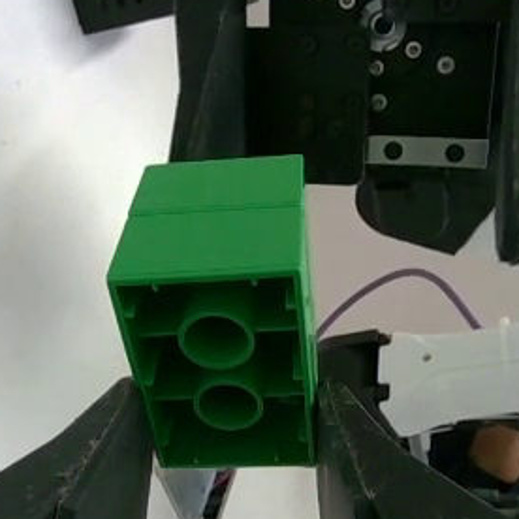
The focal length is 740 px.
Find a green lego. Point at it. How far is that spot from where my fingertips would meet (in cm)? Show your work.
Where the fingertips would meet: at (233, 397), depth: about 14.9 cm
Green lego: at (211, 296), depth: about 12.6 cm
Ahead = object depth - fingertip depth = 12.6 - 14.9 = -2.3 cm
Right of the fingertips: about -0.3 cm
Down from the fingertips: about -2.0 cm
Straight-line distance = sqrt(ahead^2 + right^2 + down^2) = sqrt((-2.3)^2 + (-0.3)^2 + (-2.0)^2) = 3.1 cm
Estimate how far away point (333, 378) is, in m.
0.548
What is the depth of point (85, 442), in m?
0.107
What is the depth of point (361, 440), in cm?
10.7
